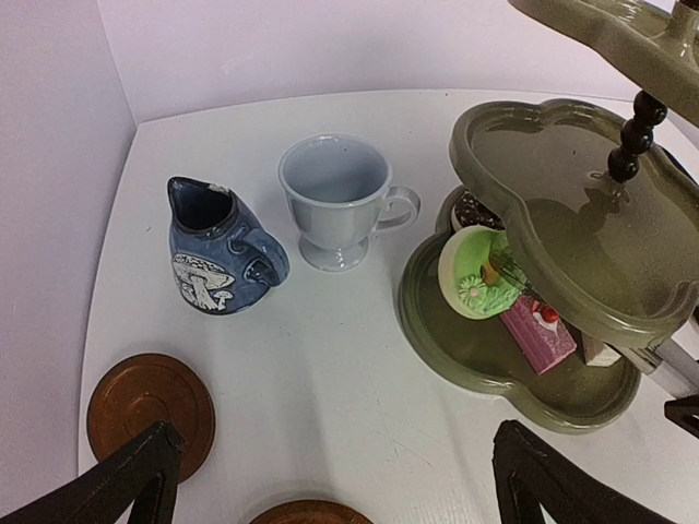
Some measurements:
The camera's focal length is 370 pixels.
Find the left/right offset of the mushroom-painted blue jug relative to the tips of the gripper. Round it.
8 cm to the left

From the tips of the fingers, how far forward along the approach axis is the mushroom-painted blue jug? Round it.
about 18 cm

